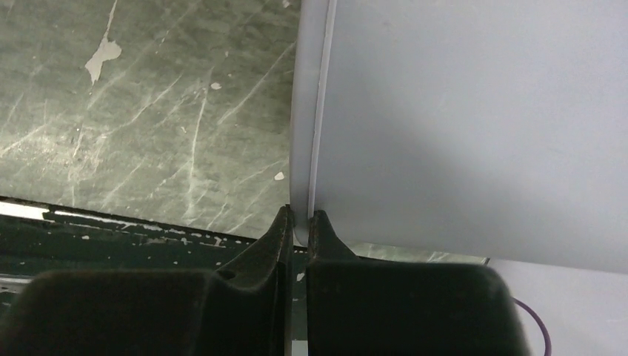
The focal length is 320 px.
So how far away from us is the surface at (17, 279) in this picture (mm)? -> roughly 255mm
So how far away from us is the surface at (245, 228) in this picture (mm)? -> roughly 335mm
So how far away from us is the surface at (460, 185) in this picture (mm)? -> roughly 174mm
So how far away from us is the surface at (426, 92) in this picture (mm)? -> roughly 153mm
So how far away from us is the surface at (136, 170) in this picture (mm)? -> roughly 272mm
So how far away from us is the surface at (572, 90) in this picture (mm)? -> roughly 157mm
